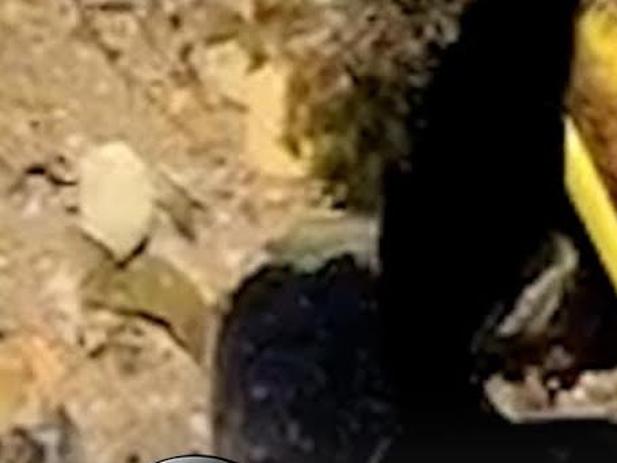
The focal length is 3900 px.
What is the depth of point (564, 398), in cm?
80.7
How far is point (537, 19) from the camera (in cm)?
79.8
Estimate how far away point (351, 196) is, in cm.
83.6
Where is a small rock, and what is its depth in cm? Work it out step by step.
Position in the image: (153, 299)
Edges: (94, 270), (212, 326)
Size in pixels = √((212 - 94)² + (326 - 270)²) = 131 px
Physical size ≈ 2.8 cm
Distance = focal length · physical size / size in pixels = 3900 · 2.8 / 131 = 83.4 cm
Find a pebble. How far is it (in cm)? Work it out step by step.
Position in the image: (115, 198)
Edges: (107, 144), (125, 261)
Size in pixels = √((125 - 107)² + (261 - 144)²) = 118 px
Physical size ≈ 2.5 cm
Distance = focal length · physical size / size in pixels = 3900 · 2.5 / 118 = 82.6 cm
